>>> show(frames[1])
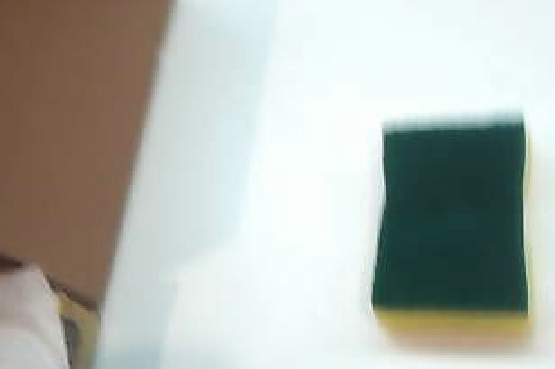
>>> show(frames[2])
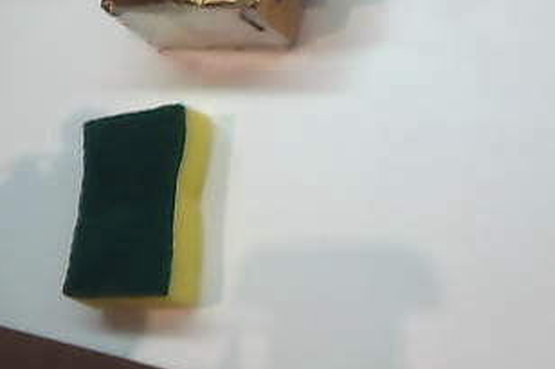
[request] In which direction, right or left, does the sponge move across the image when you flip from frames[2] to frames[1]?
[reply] Right
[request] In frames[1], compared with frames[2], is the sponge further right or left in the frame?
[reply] Right
